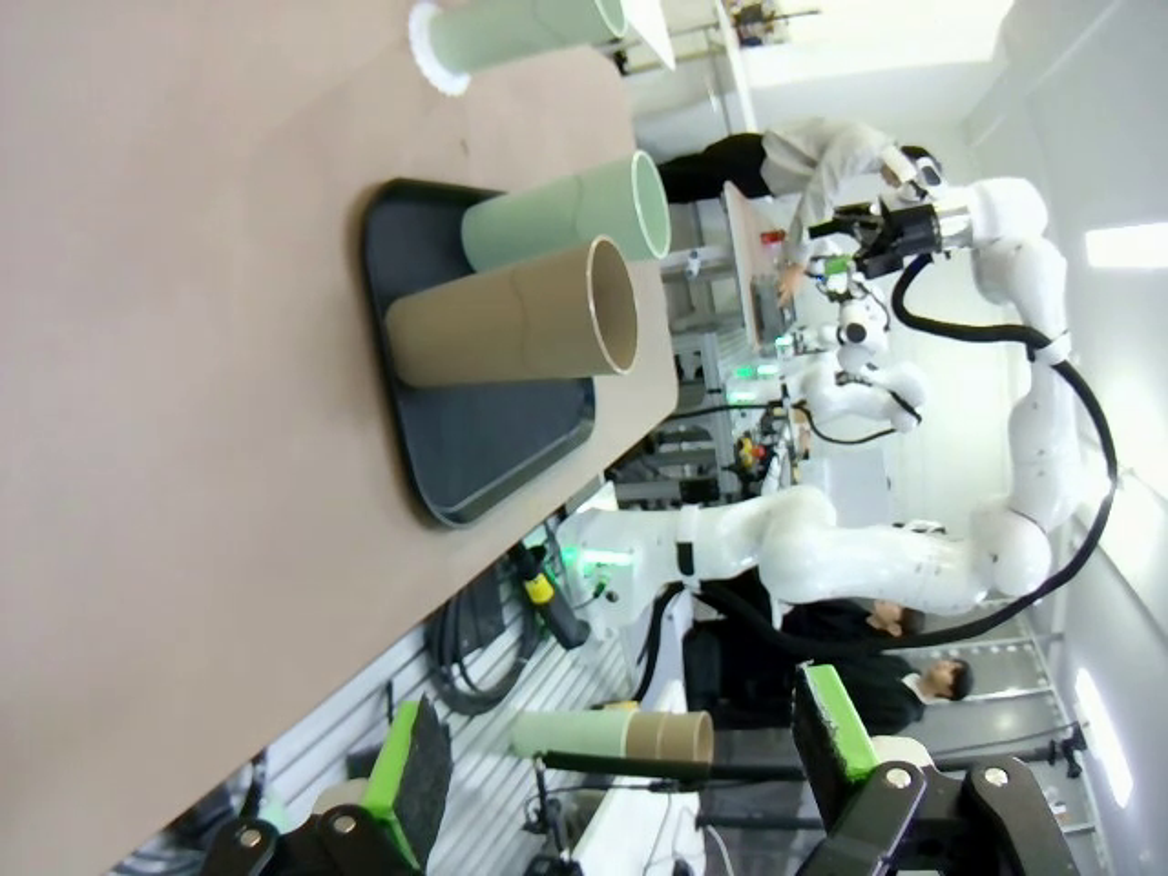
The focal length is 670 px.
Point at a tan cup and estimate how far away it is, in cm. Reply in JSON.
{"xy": [550, 318], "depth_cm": 37.5}
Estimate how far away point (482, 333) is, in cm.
39.8
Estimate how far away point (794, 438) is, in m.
2.775
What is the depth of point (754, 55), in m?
3.585
